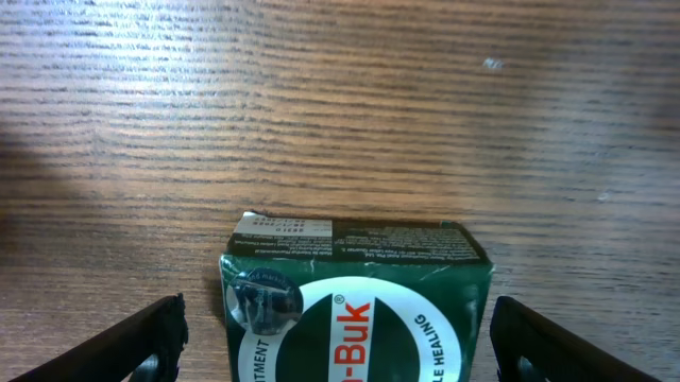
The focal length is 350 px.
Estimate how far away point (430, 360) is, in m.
0.086
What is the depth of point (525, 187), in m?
0.098
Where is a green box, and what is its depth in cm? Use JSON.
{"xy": [355, 293], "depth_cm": 8.0}
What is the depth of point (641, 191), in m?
0.099
